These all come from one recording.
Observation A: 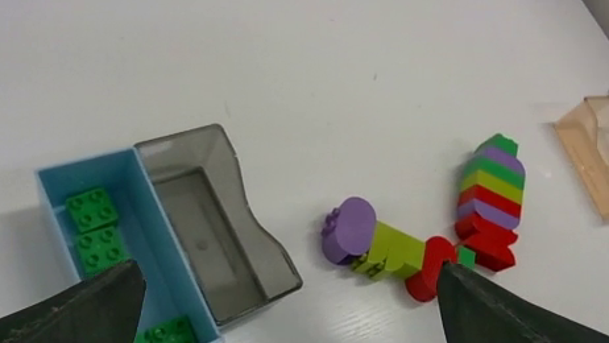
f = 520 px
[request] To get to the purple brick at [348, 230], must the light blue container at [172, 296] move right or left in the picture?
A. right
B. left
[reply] A. right
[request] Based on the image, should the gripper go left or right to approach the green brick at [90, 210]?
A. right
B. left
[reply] B. left
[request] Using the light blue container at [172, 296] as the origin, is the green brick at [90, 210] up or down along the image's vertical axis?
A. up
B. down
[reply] A. up
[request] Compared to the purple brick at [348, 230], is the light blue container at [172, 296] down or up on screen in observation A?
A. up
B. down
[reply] B. down
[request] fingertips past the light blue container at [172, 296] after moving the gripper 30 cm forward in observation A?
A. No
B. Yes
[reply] B. Yes
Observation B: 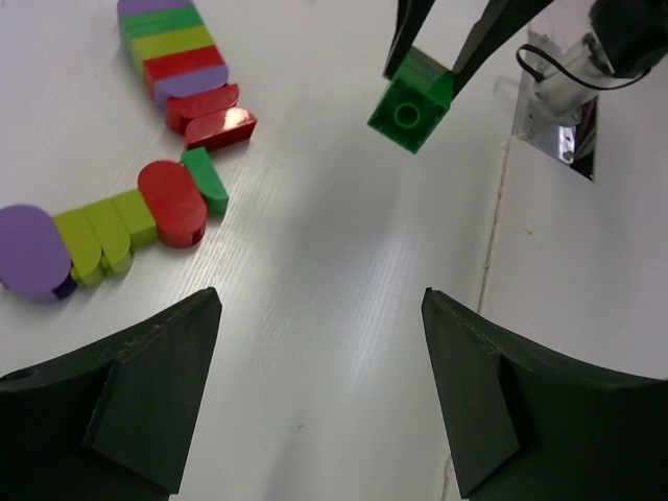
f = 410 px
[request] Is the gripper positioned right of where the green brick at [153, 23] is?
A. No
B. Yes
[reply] B. Yes
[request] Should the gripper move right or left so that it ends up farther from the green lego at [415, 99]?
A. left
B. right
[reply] A. left
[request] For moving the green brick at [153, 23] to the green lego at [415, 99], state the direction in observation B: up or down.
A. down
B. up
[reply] A. down
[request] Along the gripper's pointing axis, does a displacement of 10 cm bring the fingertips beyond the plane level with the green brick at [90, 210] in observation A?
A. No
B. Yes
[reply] A. No
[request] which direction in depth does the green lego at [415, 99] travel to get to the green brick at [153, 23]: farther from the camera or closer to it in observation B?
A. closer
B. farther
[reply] B. farther
